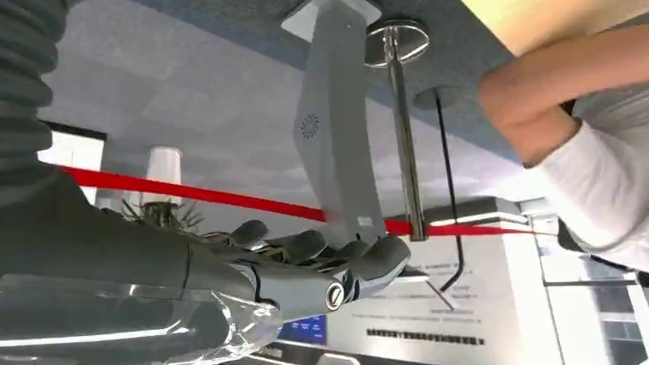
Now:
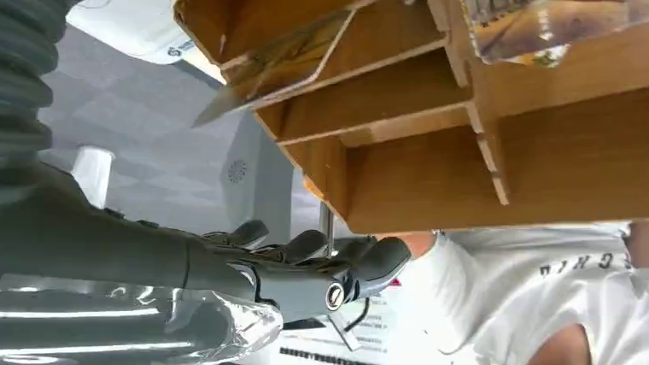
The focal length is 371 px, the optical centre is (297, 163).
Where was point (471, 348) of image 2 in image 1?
[640, 238]
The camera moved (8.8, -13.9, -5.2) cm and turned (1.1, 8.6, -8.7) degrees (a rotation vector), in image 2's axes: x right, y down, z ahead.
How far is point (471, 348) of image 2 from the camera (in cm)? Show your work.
Same point in image 1: (640, 238)
Lens distortion: small
Corrected for the turn = (640, 238) rotated by (-1.1, -8.6, 8.7) degrees = (537, 278)
Disparity in y = 278 - 348 = -70 px
Pixels from centre = 278 - 163 = 115 px
Depth = (focal length × move down - pixels from centre × move ahead) / disparity = (371 × (-13.9) - 115 × (-5.2)) / (-70) = (-5156.9 - (-598)) / (-70) = -4558.9 / (-70) = 65.1 cm
